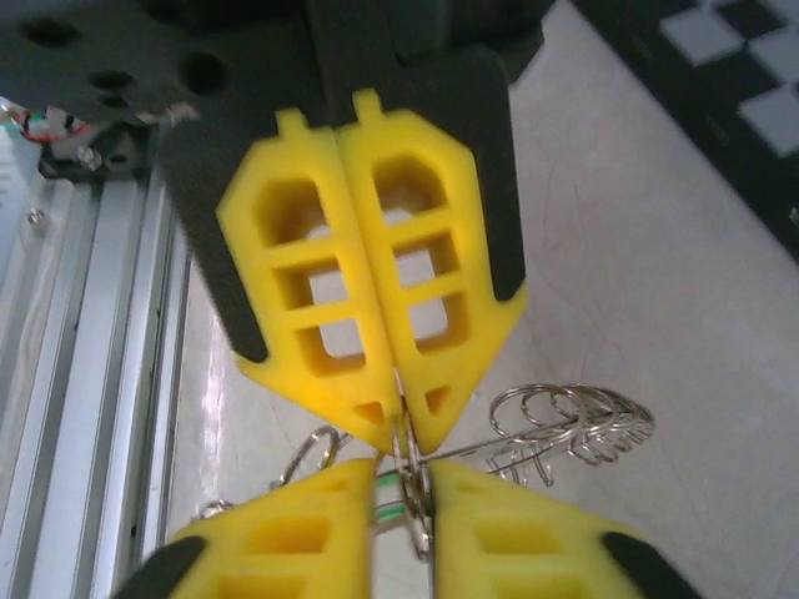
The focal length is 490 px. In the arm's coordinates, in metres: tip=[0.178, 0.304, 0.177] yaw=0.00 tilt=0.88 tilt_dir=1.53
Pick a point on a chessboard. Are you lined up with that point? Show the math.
Chessboard: pixel (717, 61)
Spot straight below the gripper: (383, 507)
Error right in the picture ~ 0.211 m
Error up in the picture ~ 0.261 m
Picture right, in the arm's axes = (cos(yaw), sin(yaw)) = (cos(0.00), sin(0.00)) = (1.000, 0.000)
Picture up, in the arm's axes = (-sin(yaw), cos(yaw)) = (0.000, 1.000)
Move = error right * picture right + error up * picture up = 0.211 * (1.000, 0.000) + 0.261 * (0.000, 1.000) = (0.211, 0.261) m
Target = tip + move = (0.178, 0.304) + (0.211, 0.261) = (0.389, 0.565) m
Distance to move = sqrt(0.211**2 + 0.261**2) = 0.336 m
Lined up (within 0.02 m)? 0.336 >= 0.02, so no
